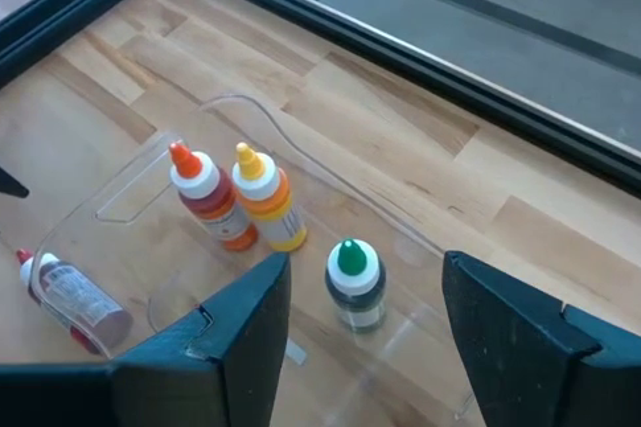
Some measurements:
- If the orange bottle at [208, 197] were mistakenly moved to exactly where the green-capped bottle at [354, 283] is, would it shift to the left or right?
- right
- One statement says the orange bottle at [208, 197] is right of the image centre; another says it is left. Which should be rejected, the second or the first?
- the first
